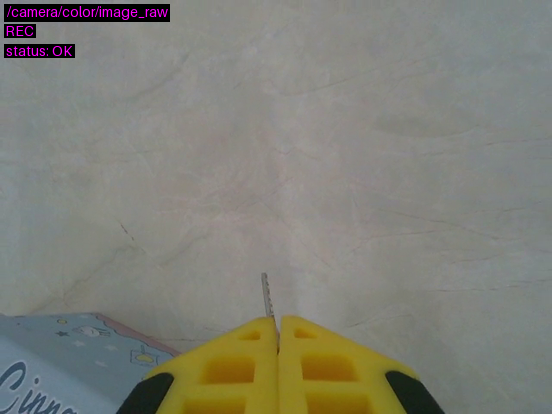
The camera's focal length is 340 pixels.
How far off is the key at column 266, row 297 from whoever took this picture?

approx. 18.5 cm

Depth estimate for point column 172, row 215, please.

approx. 22.5 cm

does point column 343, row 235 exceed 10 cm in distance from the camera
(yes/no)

yes

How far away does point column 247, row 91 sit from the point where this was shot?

approx. 22.9 cm

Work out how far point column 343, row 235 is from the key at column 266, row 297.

approx. 5.4 cm

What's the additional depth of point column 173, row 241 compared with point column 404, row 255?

approx. 5.0 cm

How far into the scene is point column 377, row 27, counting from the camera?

approx. 20.7 cm

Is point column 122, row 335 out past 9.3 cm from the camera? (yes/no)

yes

